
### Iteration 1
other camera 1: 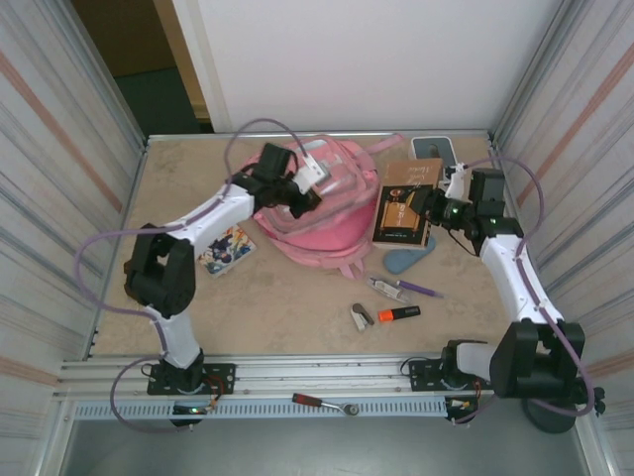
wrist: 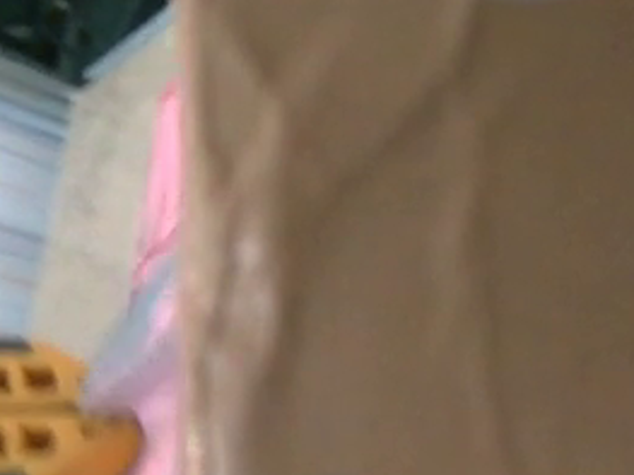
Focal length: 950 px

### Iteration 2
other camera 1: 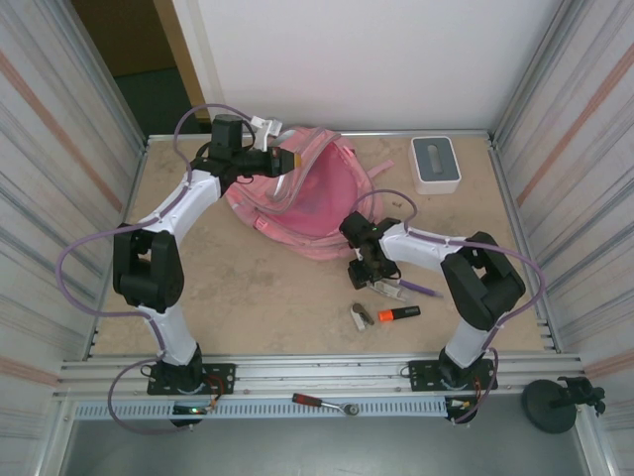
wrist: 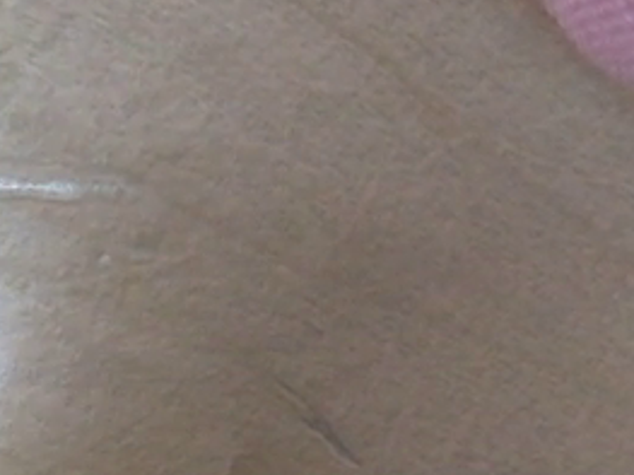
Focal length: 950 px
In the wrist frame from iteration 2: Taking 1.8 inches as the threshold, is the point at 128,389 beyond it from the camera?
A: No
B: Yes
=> B
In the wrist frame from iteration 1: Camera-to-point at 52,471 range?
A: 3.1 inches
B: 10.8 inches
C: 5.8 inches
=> B
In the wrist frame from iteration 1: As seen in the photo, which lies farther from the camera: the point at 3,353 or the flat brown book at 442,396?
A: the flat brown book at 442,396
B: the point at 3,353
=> B
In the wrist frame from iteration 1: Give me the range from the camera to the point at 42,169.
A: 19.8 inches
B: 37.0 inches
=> B
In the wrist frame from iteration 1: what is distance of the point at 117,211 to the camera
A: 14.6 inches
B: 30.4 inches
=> B
